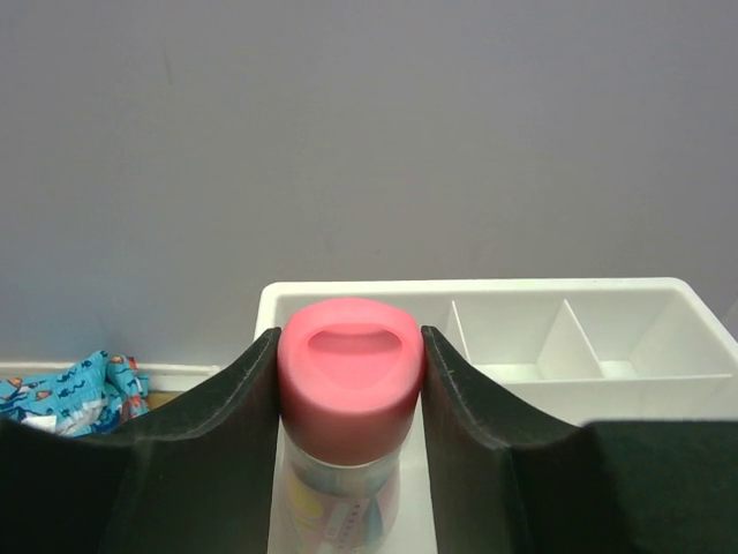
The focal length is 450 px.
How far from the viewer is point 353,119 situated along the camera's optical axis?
0.339 metres

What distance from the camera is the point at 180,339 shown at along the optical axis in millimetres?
496

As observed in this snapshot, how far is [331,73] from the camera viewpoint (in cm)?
31.7

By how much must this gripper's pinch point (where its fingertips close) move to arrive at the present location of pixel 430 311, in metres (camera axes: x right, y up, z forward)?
(0.038, 0.003, 0.095)

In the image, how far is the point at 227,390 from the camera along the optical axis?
95 mm

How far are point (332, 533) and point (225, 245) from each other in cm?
31.0

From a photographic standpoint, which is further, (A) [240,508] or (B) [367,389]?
(B) [367,389]

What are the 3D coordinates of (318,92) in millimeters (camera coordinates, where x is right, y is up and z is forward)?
(-38, 134, 326)

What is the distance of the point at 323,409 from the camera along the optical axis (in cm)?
11.1

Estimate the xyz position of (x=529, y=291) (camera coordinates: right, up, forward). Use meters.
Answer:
(0.084, -0.006, 0.240)

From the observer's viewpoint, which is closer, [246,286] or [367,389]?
[367,389]

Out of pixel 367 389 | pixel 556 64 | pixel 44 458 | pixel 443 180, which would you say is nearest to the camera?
pixel 44 458

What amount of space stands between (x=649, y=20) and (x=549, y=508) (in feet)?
1.191

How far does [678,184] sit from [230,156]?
1.221 ft

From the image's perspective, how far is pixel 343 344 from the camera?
12.4 centimetres

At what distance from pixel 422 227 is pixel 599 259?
176 millimetres

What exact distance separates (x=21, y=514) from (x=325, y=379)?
3.15 inches

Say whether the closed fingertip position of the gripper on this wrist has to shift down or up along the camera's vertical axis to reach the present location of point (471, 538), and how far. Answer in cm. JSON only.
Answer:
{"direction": "down", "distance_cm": 2.0}

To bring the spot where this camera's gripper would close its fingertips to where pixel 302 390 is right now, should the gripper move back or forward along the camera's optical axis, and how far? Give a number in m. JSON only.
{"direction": "back", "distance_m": 0.036}

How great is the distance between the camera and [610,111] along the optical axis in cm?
33.6

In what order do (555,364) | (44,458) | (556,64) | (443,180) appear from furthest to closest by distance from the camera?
(443,180) → (556,64) → (555,364) → (44,458)

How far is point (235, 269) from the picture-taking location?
432 millimetres

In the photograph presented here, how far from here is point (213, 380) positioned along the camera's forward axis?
0.330 ft

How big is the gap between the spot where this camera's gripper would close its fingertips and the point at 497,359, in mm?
154

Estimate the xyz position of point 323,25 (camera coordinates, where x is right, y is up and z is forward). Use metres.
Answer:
(-0.032, 0.168, 0.298)

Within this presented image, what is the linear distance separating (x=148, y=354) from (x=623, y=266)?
1.685 feet

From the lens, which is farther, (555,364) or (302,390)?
(555,364)
